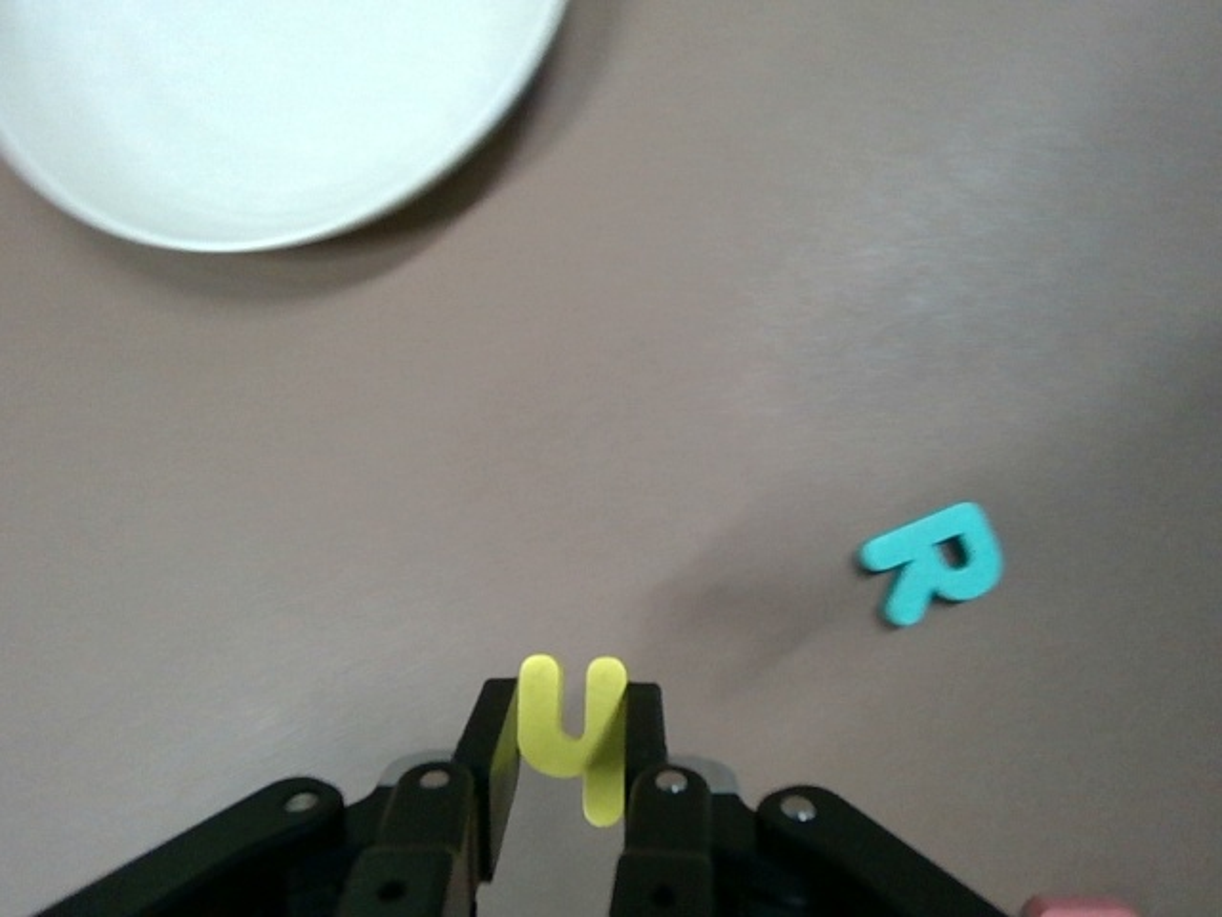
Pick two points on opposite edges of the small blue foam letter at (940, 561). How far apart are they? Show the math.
Physical size: about 3.0 cm
Edge pixels: (896, 579), (995, 539)
Apparent size = sqrt((995 - 896)^2 + (579 - 539)^2) = 107 px
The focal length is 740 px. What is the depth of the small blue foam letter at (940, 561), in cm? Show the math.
Depth = focal length * physical size / apparent size = 740 * 3.0 / 107 = 20.7 cm
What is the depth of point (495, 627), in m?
0.221
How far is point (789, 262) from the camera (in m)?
0.222
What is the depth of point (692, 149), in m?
0.228
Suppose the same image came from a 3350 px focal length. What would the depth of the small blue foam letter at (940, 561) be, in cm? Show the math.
Depth = focal length * physical size / apparent size = 3350 * 3.0 / 107 = 93.9 cm
